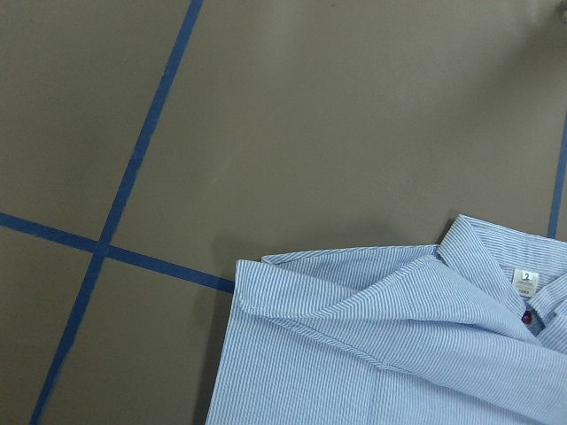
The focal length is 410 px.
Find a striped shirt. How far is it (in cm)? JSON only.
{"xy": [357, 336], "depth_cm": 32.7}
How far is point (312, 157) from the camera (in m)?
0.368
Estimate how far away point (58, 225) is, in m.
0.320
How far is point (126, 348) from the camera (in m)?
0.317
